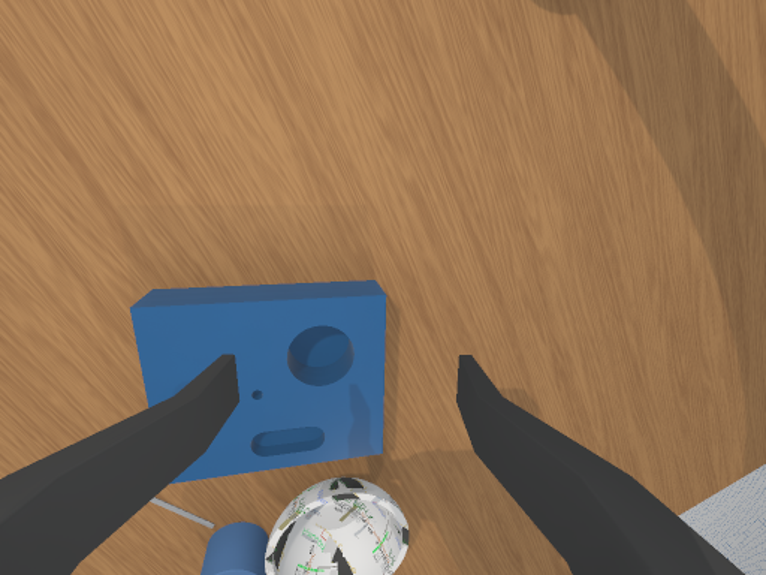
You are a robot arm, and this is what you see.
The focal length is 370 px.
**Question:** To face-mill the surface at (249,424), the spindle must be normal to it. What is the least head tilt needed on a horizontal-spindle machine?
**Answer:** approx. 90°

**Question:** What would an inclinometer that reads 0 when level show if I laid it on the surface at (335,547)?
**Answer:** approx. 46°

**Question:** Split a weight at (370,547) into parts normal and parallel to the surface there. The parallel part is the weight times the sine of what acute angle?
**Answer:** approx. 56°

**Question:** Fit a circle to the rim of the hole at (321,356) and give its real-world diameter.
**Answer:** approx. 0.040m

